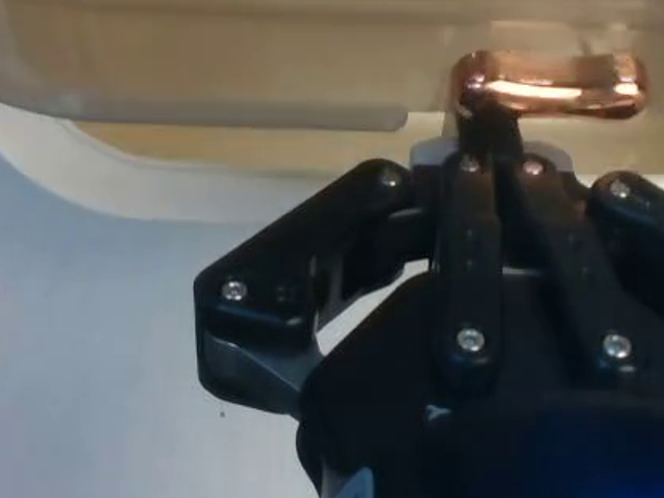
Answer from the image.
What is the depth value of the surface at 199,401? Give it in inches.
approximately 19.3 in
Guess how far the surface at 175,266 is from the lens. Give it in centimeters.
approximately 47.7 cm
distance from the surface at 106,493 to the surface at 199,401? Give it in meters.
approximately 0.070 m
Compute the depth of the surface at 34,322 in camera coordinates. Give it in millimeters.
approximately 482 mm
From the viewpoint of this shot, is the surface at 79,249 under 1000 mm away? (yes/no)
yes
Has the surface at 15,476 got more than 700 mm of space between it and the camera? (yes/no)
no
